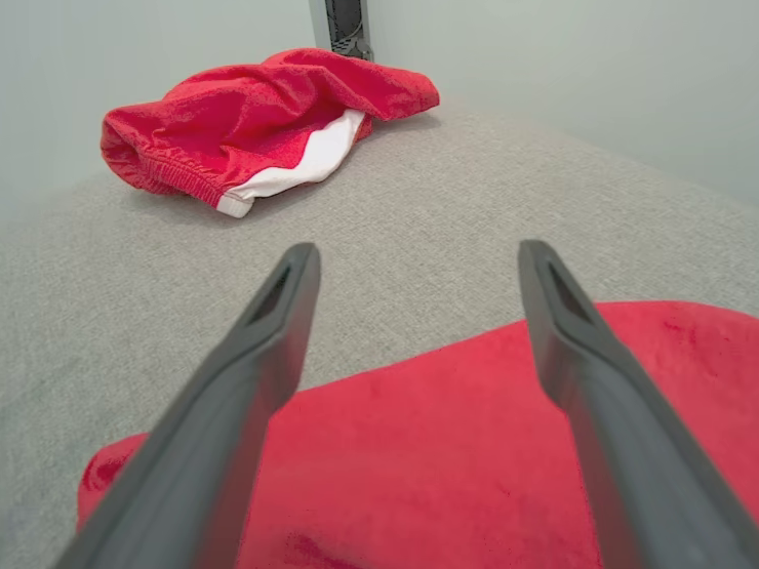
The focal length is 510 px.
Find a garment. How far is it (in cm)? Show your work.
Location: (247, 134)
Opposite edges: (129, 183), (399, 69)
Span in pixels = √((399 - 129)² + (183 - 69)²) = 293 px
Actual span ≈ 23.6 cm
Depth = focal length · actual span / span in pixels = 510 · 23.6 / 293 = 41.1 cm
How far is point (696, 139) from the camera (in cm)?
63.7
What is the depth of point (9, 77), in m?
0.680
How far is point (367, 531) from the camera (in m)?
0.159
